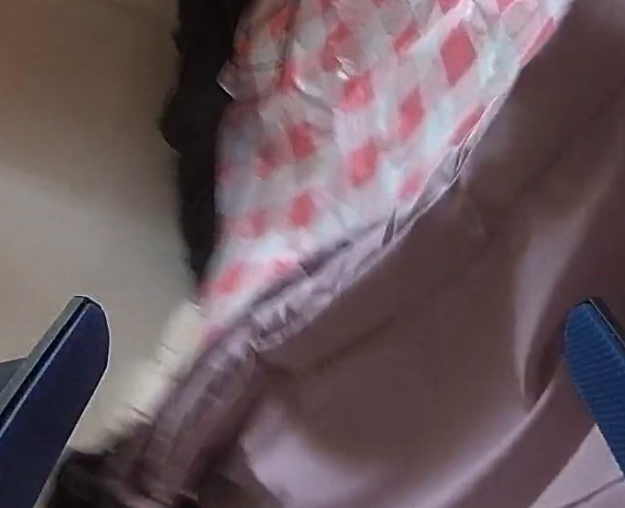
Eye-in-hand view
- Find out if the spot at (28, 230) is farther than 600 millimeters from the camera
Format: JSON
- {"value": true}
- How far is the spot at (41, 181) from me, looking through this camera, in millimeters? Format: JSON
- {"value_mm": 1135}
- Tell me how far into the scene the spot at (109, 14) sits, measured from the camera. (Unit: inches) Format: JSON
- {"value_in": 52.4}
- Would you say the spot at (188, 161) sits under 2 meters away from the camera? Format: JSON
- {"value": true}
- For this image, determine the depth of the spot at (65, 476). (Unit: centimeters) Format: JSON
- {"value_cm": 42.8}
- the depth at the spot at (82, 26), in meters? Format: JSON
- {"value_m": 1.295}
